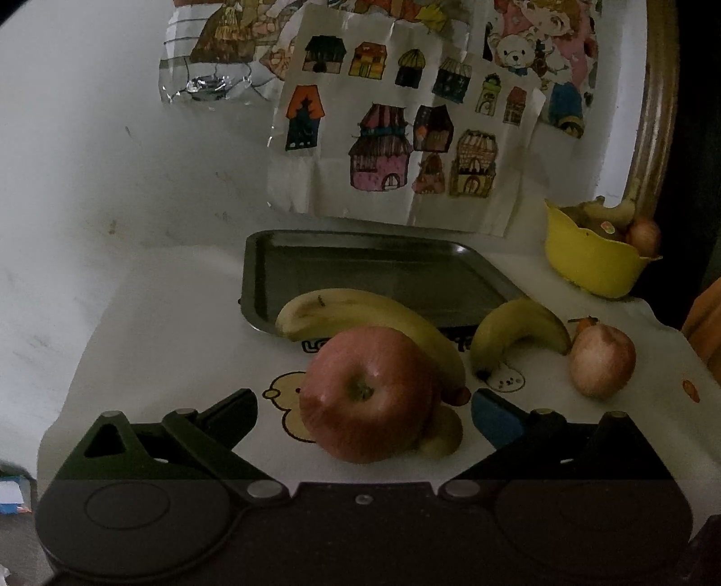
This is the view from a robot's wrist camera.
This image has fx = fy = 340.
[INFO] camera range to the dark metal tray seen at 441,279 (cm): 39.8
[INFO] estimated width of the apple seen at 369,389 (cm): 6.1
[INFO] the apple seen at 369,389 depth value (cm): 14.5
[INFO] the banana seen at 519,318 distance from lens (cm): 27.0
